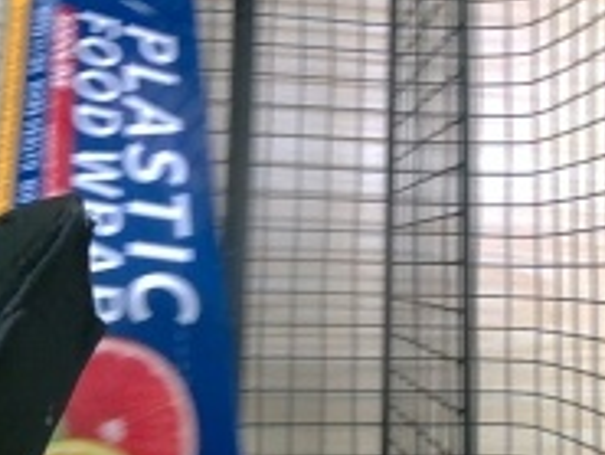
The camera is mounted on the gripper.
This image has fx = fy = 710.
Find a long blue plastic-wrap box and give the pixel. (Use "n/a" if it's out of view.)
column 125, row 201
